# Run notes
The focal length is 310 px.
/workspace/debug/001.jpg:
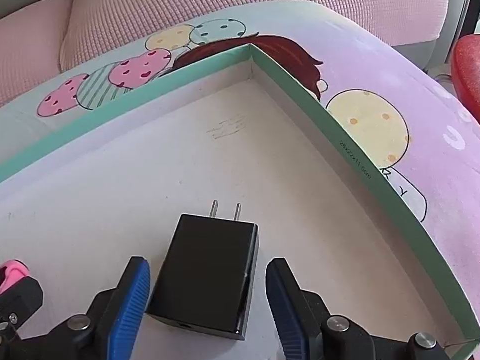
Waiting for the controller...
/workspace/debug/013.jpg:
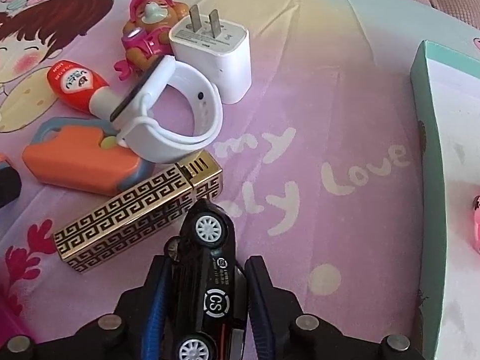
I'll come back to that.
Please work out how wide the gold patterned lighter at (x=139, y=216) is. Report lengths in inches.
Close to 0.9 in.
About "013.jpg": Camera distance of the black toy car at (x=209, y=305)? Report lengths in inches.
It's 3.7 in away.
